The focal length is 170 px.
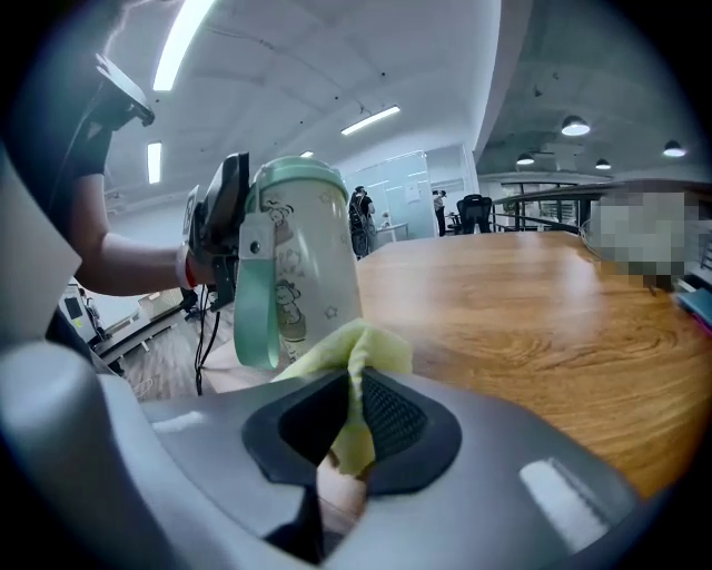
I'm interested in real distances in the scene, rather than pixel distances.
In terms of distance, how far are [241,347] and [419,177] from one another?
419.3 cm

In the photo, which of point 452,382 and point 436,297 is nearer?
point 452,382

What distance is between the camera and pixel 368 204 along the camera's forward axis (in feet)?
8.798

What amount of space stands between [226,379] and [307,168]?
0.874 feet

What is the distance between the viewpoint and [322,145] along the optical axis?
369.8 cm

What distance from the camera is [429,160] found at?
3126 mm

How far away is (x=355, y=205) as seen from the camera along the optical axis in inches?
102.42

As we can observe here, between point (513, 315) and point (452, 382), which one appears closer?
point (452, 382)

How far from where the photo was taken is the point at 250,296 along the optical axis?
0.323ft

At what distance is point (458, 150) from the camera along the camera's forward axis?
2.763 metres

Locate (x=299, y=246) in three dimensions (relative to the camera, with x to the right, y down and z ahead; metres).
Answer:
(-0.038, -0.026, 0.106)

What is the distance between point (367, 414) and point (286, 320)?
3.34 inches

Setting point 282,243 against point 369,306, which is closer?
point 282,243

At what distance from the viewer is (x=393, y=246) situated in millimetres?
846

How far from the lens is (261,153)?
3.432 metres

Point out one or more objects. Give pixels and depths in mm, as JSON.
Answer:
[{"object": "mint carry strap", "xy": [255, 295], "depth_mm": 99}]

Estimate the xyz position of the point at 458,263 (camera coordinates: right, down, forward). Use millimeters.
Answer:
(267, -61, 402)

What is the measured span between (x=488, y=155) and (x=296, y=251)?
6.227m
